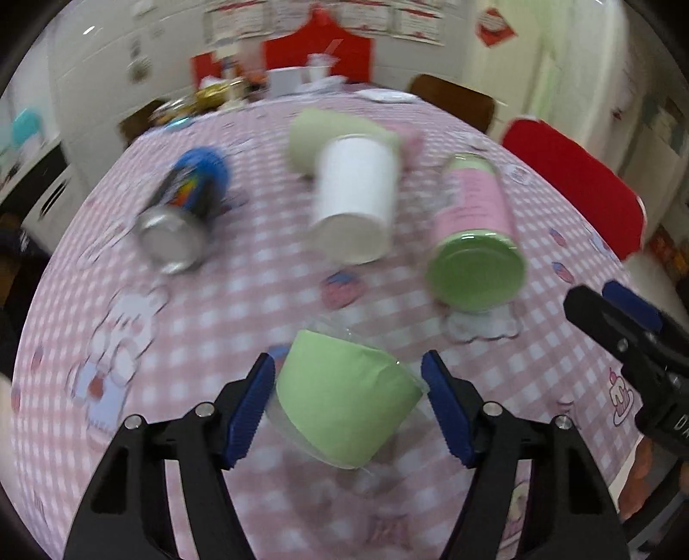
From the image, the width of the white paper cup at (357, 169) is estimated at 5.8 cm.
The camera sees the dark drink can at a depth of 14.8 cm.
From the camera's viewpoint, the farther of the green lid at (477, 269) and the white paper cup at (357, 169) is the white paper cup.
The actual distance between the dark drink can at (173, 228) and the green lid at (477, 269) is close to 19.6 cm.
